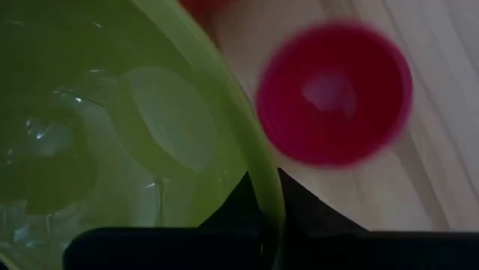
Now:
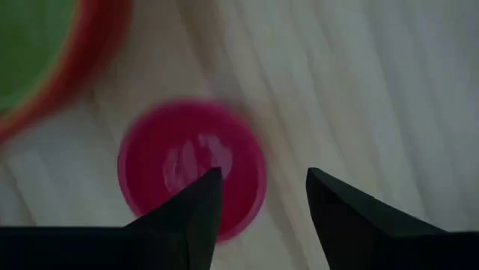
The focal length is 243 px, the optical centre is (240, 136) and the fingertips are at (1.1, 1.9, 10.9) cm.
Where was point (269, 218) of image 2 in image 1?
[397, 162]
